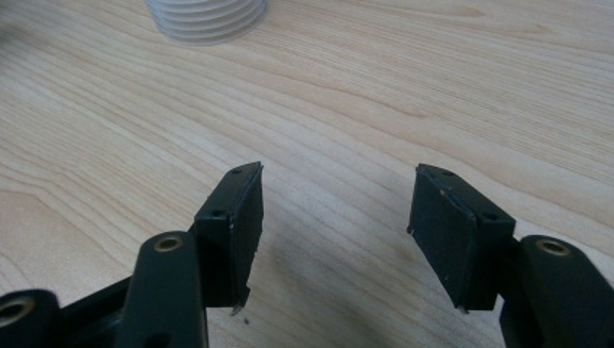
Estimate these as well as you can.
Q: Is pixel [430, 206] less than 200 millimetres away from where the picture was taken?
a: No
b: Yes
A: b
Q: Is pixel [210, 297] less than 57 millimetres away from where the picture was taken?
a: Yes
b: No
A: b
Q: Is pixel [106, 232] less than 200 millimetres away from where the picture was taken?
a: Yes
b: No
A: a
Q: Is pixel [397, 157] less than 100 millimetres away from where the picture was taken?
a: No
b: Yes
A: a
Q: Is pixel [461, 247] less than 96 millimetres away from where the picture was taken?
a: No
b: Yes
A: b
